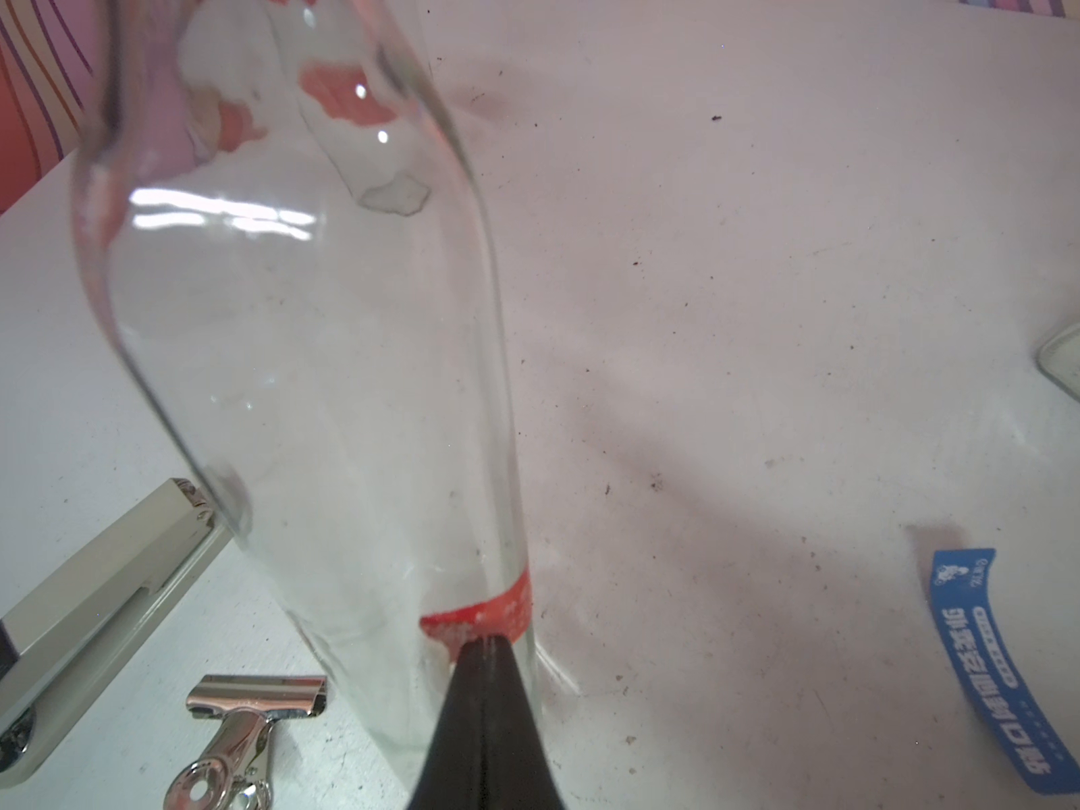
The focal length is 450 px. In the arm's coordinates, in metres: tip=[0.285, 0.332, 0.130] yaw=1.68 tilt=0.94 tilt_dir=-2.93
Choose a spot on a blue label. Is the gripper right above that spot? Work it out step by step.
Blue label: at (991, 682)
Going straight down, the gripper lands at: (530, 655)
Error right in the image ≈ 0.174 m
Error up in the image ≈ -0.007 m
Image right, in the arm's axes = (cos(yaw), sin(yaw)) = (cos(1.68), sin(1.68)) = (-0.109, 0.994)
Image up, in the arm's axes = (-sin(yaw), cos(yaw)) = (-0.994, -0.109)
Move = error right × image right + error up × image up = 0.174 × (-0.109, 0.994) + (-0.007) × (-0.994, -0.109) = (-0.012, 0.174) m
Target = tip + move = (0.285, 0.332) + (-0.012, 0.174) = (0.273, 0.506) m
Length of the move = √((-0.012)² + 0.174²) = 0.174 m
Lined up (within 0.02 m)? 0.174 ≥ 0.02, so no
